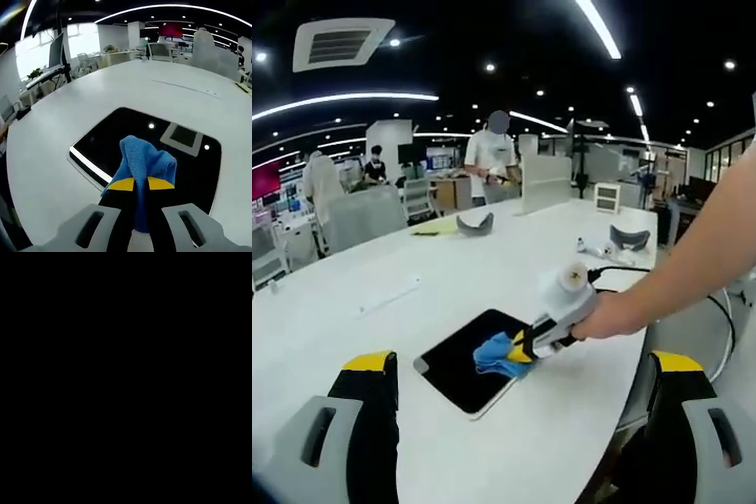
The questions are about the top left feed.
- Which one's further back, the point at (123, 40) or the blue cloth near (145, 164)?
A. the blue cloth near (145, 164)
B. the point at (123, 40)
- B
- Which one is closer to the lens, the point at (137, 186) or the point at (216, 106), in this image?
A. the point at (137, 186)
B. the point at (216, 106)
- A
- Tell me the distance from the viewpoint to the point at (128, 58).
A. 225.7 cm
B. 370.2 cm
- B
